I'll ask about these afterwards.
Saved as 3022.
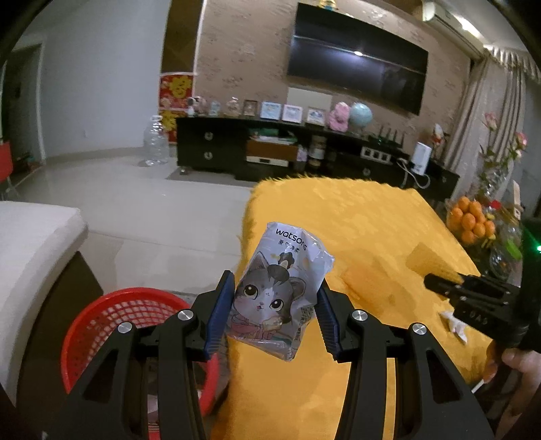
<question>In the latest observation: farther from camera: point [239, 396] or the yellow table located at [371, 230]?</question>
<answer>The yellow table located at [371, 230]</answer>
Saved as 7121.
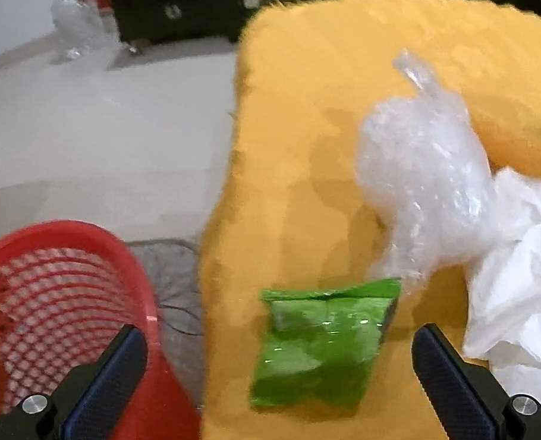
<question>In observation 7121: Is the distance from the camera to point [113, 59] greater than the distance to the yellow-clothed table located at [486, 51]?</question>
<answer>Yes</answer>
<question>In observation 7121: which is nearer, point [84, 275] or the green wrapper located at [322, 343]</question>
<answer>The green wrapper located at [322, 343]</answer>
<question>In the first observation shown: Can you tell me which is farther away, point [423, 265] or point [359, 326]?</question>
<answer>Point [423, 265]</answer>
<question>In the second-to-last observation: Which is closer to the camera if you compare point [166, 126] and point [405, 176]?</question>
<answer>Point [405, 176]</answer>
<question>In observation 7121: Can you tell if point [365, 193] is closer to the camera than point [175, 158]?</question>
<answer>Yes</answer>
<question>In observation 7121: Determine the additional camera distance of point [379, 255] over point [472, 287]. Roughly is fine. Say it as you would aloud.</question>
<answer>Twenty-two millimetres</answer>
